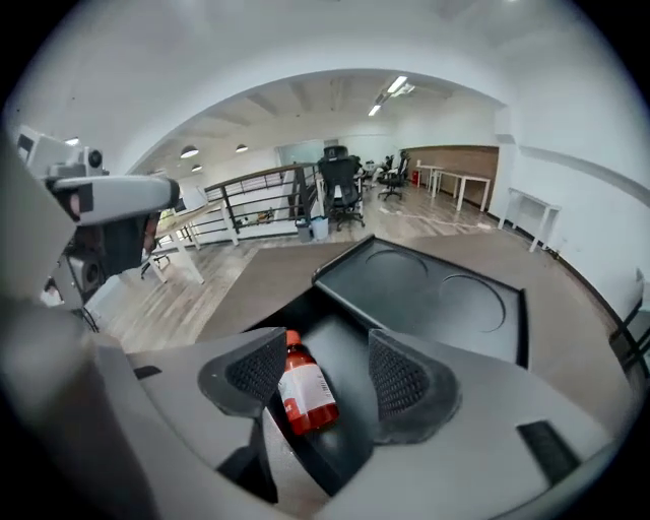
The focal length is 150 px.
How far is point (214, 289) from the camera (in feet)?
5.220

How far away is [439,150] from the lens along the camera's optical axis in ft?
12.060

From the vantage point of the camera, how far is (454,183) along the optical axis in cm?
348.7

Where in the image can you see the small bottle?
(303, 391)

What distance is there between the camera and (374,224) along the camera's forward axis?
252.7 cm

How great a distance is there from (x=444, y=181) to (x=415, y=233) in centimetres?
360.6

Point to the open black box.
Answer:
(345, 346)

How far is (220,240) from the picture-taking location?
2740mm

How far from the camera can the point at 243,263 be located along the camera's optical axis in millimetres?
1997

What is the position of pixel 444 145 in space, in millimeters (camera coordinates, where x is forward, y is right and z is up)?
(3324, 3537, 3319)

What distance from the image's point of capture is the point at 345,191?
7.116 ft

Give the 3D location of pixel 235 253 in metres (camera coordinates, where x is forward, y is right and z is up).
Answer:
(2.278, -1.477, 0.048)

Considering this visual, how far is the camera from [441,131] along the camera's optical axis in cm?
319.7

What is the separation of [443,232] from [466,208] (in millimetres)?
1797
